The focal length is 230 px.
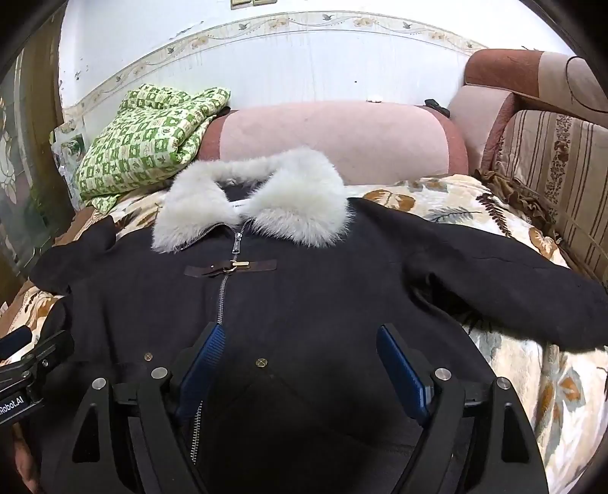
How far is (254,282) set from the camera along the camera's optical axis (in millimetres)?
270

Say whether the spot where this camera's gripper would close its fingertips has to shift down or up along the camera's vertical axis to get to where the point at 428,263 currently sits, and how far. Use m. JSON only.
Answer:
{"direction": "up", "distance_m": 0.035}

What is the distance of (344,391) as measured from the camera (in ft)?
0.485

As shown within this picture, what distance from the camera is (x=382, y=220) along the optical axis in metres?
0.327

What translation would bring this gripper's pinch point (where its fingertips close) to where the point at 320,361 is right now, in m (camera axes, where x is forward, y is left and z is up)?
(0.046, -0.015, -0.043)

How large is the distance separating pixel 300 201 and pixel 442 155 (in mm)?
474

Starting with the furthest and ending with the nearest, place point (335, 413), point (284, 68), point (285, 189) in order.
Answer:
point (284, 68), point (285, 189), point (335, 413)

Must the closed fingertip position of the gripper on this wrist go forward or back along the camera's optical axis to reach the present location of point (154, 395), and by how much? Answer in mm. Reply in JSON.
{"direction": "back", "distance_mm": 72}

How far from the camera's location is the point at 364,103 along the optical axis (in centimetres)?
56.5

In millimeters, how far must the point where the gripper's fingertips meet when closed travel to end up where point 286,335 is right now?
80

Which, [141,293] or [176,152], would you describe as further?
[176,152]

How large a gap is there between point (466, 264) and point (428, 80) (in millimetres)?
834

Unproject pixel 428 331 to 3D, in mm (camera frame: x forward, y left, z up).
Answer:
(181, -116, -63)

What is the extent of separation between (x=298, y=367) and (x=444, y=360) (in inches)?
4.61

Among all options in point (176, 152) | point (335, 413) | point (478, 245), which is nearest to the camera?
point (335, 413)

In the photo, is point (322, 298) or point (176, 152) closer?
point (322, 298)

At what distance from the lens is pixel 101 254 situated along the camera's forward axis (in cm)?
29.2

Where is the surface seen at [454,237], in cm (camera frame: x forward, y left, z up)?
(24.5, -19.2, 3.1)

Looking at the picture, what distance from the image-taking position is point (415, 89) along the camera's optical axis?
60.9 cm

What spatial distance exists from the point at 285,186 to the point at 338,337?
242 mm

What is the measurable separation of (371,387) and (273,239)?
236 millimetres

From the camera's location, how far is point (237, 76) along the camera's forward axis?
2.004ft

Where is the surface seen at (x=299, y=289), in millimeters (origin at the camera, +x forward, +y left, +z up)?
(254, 1, -30)

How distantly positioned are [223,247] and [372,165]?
416 mm

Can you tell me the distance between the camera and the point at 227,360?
0.178 m

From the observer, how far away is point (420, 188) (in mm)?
494

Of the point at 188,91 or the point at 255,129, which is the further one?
the point at 188,91
